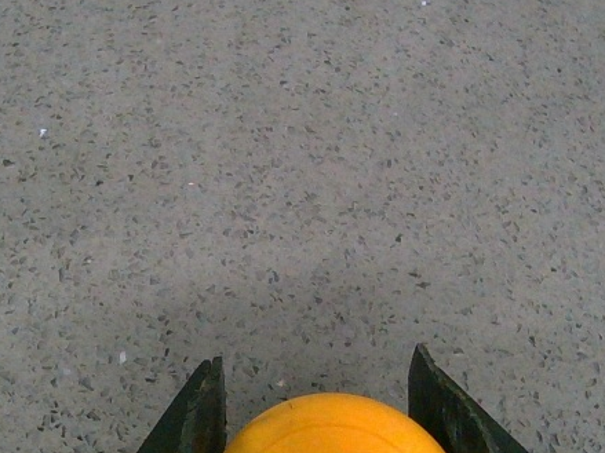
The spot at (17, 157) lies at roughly 17.7 centimeters from the camera.
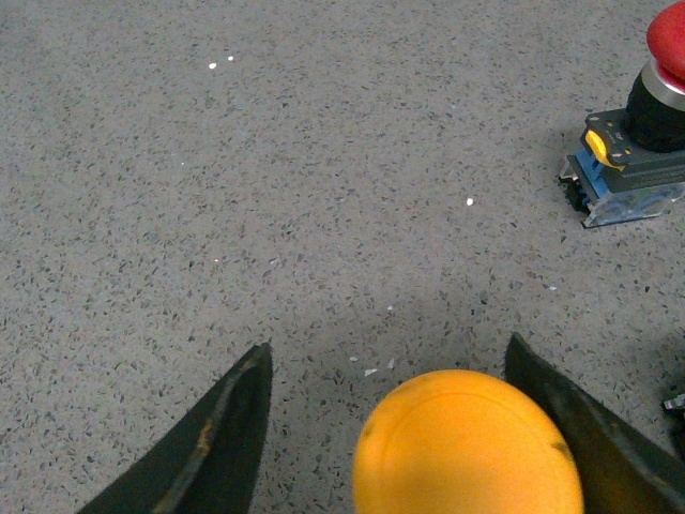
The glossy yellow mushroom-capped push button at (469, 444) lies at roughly 7.0 centimeters from the camera.
